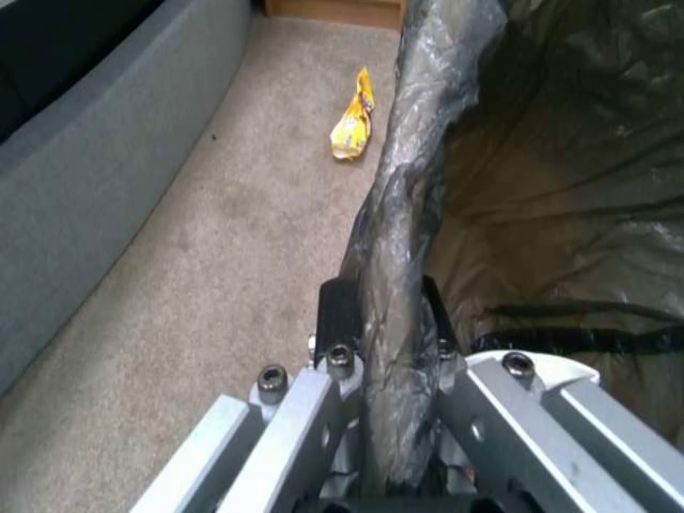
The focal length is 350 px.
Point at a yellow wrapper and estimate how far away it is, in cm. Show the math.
Pixel: (350, 134)
Edge pixels: (339, 158), (371, 88)
Apparent size = √((371 − 339)² + (158 − 88)²) = 77 px
True size ≈ 16.1 cm
Depth = focal length × true size / apparent size = 350 × 16.1 / 77 = 73.2 cm
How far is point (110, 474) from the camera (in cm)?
41.3
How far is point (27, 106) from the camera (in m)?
0.393
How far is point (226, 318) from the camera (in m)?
0.520
